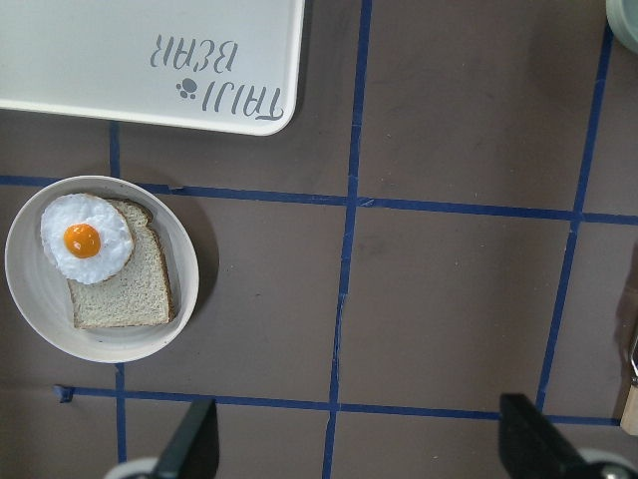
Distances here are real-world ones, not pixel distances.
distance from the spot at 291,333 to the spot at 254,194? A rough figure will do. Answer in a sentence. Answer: The distance separating the spot at 291,333 and the spot at 254,194 is roughly 6 inches.
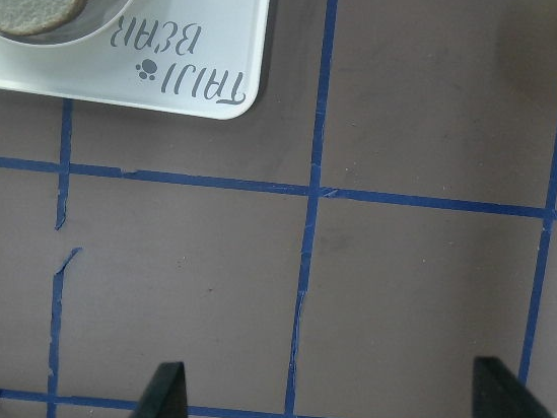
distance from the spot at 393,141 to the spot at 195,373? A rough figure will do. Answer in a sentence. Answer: The distance separating the spot at 393,141 and the spot at 195,373 is roughly 12 inches.
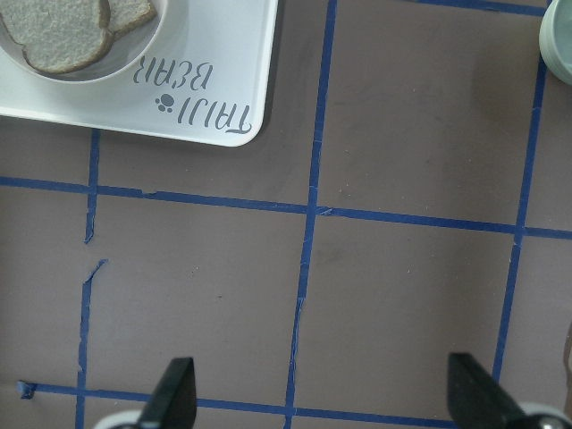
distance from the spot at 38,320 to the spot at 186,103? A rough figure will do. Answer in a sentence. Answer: The distance separating the spot at 38,320 and the spot at 186,103 is roughly 12 inches.
